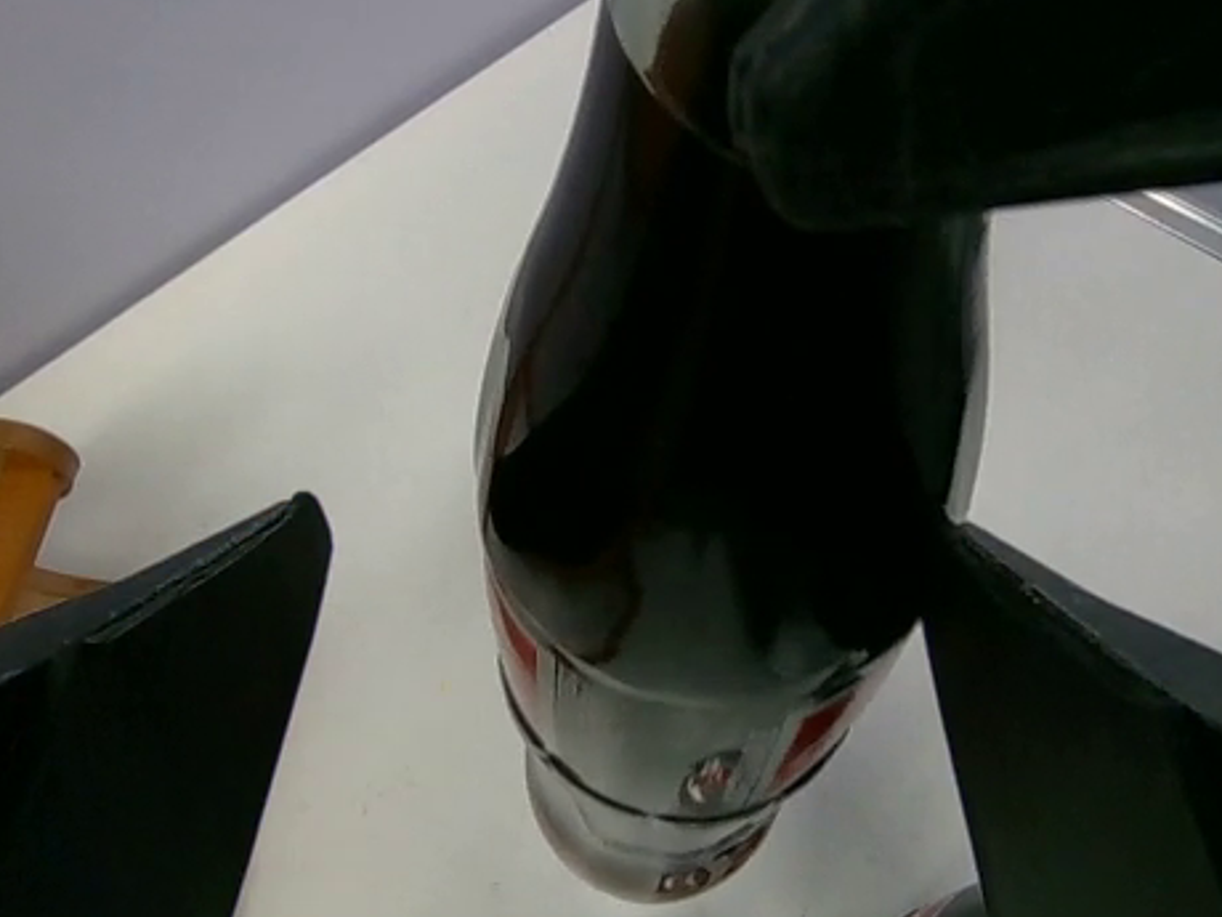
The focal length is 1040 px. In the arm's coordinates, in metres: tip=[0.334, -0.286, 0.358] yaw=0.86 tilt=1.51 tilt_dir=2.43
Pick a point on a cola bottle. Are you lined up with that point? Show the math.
Cola bottle: pixel (721, 423)
Going straight down, the gripper lands at: (619, 534)
Gap right in the image ≈ 0.010 m
Gap up in the image ≈ -0.016 m, ignoring height (the point only appears above the landing spot because of the viewpoint)
Image right, in the arm's axes = (cos(yaw), sin(yaw)) = (cos(0.86), sin(0.86)) = (0.652, 0.758)
Image up, in the arm's axes = (-sin(yaw), cos(yaw)) = (-0.758, 0.652)
Move = gap right * image right + gap up * image up = 0.010 * (0.652, 0.758) + (-0.016) * (-0.758, 0.652) = (0.019, -0.003) m
New position = tip + move = (0.334, -0.286) + (0.019, -0.003) = (0.353, -0.289) m
Length of the move = sqrt(0.019^2 + (-0.003)^2) = 0.019 m
Lined up (within 0.02 m)? 0.019 < 0.02, so yes
